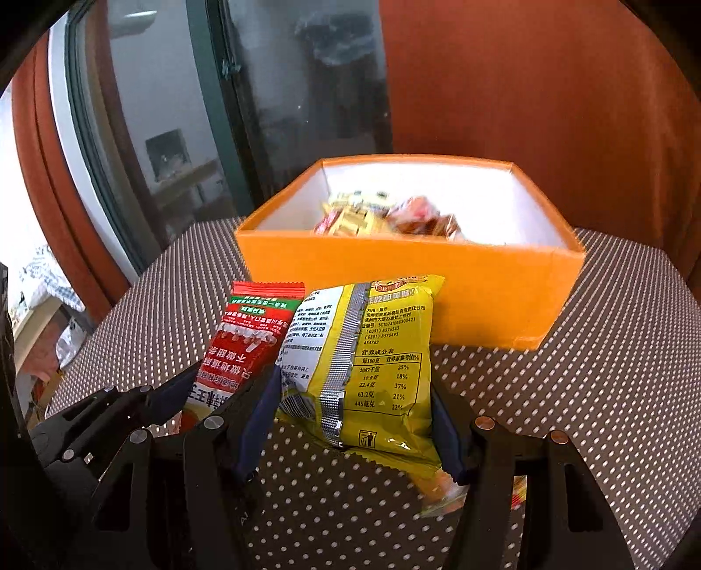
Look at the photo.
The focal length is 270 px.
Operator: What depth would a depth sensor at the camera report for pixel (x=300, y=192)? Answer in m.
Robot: 0.319 m
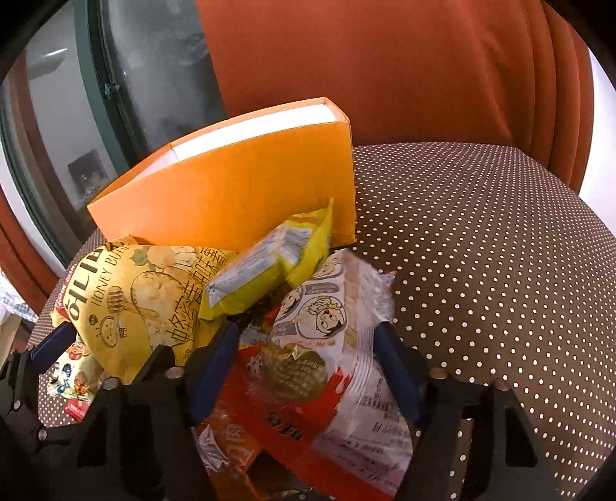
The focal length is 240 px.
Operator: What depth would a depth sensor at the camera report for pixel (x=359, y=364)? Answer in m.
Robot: 0.090 m
